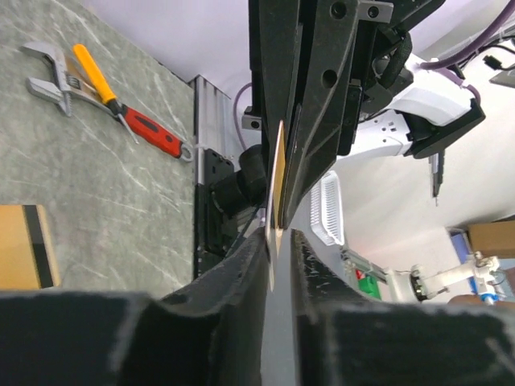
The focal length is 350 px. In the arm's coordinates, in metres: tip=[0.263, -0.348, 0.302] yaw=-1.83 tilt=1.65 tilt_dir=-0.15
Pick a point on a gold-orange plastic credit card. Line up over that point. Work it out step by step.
Gold-orange plastic credit card: pixel (21, 264)
Going straight down, the gripper lands at: (2, 379)
Error right in the image ≈ -0.036 m (measured in the arm's xy plane; from this camera angle, the point appears right of the landing spot)
Error up in the image ≈ 0.087 m
Image right, in the arm's axes = (cos(yaw), sin(yaw)) = (cos(-1.83), sin(-1.83)) = (-0.256, -0.967)
Image up, in the arm's axes = (-sin(yaw), cos(yaw)) = (0.967, -0.256)
Move = error right × image right + error up × image up = -0.036 × (-0.256, -0.967) + 0.087 × (0.967, -0.256) = (0.093, 0.013) m
Target = tip + move = (0.263, -0.348) + (0.093, 0.013) = (0.356, -0.335) m
Length of the move = √(0.093² + 0.013²) = 0.094 m
Lined up before moving (within 0.02 m)? 0.094 ≥ 0.02, so no
